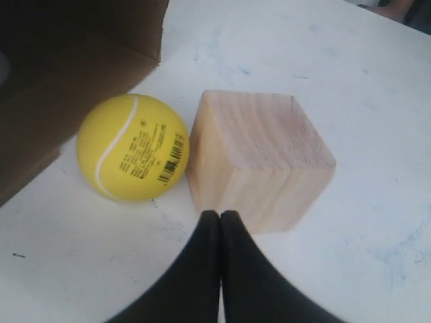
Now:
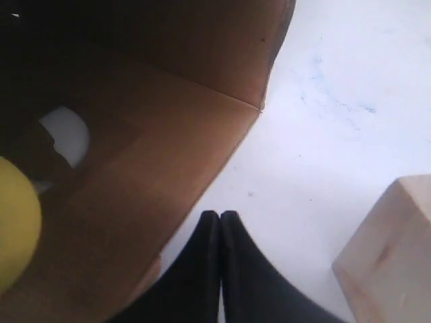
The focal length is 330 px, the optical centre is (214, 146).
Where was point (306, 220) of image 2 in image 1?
hidden
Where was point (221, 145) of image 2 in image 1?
[120, 83]
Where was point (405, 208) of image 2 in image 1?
[207, 106]
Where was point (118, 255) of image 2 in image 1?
[28, 143]
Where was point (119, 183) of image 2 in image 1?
[32, 101]
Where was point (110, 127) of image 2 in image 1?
[28, 63]
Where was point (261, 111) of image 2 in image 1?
[158, 64]
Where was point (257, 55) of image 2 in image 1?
[151, 17]
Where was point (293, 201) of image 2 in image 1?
hidden
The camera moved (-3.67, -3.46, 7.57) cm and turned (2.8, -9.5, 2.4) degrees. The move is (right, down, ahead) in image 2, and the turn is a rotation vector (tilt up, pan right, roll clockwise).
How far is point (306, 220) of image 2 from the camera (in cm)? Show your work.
In image 1: hidden, so can't triangulate
Estimated depth ≈ 17.4 cm
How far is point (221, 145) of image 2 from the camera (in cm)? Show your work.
In image 1: (120, 83)
Lens distortion: small
Corrected for the turn = (120, 83) rotated by (-2.8, 9.5, -2.4) degrees = (175, 104)
Shift in x = 175 - 221 = -46 px
Pixels from centre = 175 - 214 = -39 px
Depth = (focal length · move right - pixels from centre · move ahead) / shift = (330 · (-3.67) - (-39) · 7.57) / (-46) = (-1211.1 - (-295.23)) / (-46) = -915.87 / (-46) = 19.9 cm
